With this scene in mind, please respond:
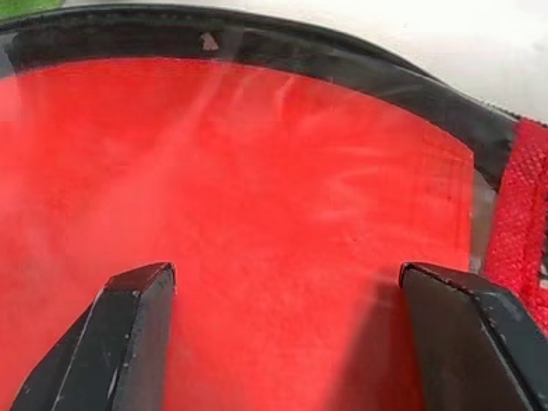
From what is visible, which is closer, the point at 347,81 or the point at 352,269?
the point at 352,269

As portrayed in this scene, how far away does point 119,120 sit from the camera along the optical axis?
141 mm

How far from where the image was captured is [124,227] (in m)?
0.118

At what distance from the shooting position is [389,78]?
0.505 feet

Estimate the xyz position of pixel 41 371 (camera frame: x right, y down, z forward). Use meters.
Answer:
(-0.028, 0.020, 0.065)

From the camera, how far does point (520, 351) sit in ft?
0.223

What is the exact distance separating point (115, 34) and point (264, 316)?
0.103 metres

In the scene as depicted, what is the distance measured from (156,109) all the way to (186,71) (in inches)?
0.68

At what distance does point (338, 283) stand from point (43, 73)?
3.99 inches

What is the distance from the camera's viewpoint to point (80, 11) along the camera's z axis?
0.161 meters

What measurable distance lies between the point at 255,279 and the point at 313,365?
0.069 feet

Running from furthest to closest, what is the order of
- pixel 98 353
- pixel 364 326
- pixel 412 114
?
pixel 412 114 → pixel 364 326 → pixel 98 353

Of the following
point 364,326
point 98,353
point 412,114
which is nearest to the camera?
point 98,353

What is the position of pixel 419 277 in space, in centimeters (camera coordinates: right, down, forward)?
(2.5, 1.3, 9.7)

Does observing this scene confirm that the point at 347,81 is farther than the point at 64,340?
Yes

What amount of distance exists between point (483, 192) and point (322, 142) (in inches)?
1.53

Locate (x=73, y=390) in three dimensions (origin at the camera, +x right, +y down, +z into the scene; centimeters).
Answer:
(-2.3, 2.2, 6.2)

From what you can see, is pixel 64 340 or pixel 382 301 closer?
pixel 64 340

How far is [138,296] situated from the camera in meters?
0.076

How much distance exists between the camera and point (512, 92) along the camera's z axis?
0.173 m

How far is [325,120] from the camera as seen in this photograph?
0.469 ft

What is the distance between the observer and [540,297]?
11.0cm
